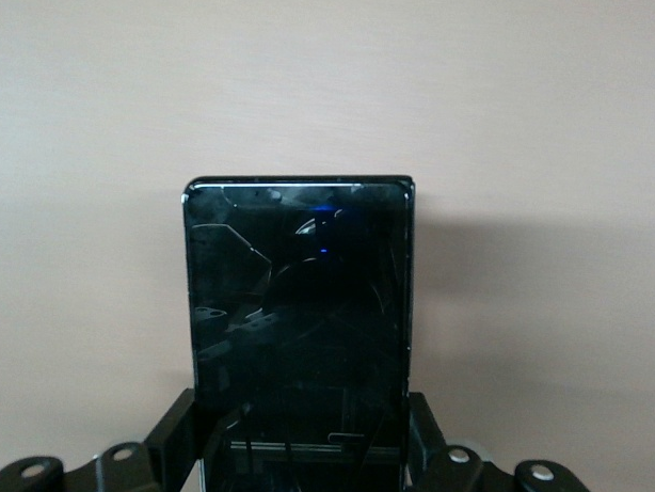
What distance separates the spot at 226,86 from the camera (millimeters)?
166 millimeters
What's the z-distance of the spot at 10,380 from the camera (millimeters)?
198 millimeters
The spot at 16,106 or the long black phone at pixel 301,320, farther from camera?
the spot at 16,106
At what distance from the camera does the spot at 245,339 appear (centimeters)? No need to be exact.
13 centimeters
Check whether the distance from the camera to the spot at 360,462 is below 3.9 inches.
no
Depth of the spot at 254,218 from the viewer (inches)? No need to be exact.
5 inches
